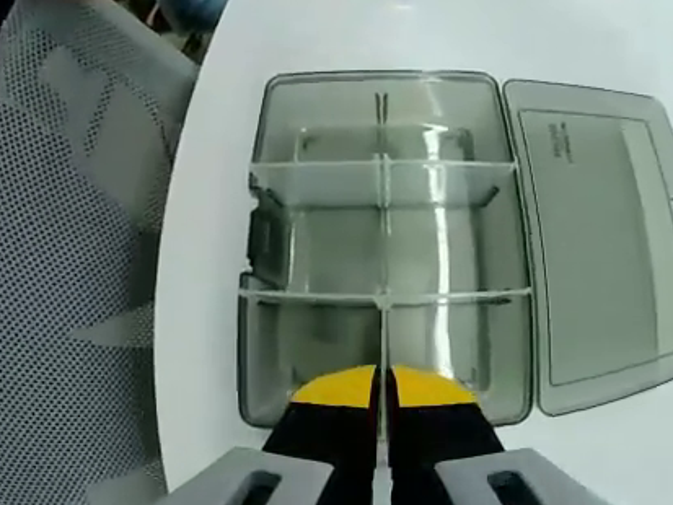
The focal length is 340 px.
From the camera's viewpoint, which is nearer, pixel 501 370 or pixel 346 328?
pixel 501 370

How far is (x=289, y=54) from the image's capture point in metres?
0.216

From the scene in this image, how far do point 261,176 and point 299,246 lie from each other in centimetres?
5.1

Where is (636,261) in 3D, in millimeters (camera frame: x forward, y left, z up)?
(125, -150, -10)

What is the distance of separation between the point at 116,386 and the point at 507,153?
10.77 inches

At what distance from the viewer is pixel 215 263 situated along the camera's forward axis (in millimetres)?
188

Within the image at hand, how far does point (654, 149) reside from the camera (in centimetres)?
13.0

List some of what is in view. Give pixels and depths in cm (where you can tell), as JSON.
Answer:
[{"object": "clear divider", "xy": [383, 307]}, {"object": "organizer box", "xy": [387, 243], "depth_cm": 17.8}]

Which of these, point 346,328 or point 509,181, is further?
point 346,328

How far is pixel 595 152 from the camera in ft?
0.455

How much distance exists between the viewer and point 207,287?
18.6 cm

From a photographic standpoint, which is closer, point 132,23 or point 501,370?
point 501,370

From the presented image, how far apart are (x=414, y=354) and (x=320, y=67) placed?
0.621 ft

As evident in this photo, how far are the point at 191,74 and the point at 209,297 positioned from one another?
0.562 ft

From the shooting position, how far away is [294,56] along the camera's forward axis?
0.705ft

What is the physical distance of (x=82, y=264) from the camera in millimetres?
176

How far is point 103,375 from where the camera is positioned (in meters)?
0.181

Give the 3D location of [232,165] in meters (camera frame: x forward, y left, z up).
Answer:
(0.201, 0.065, 0.052)
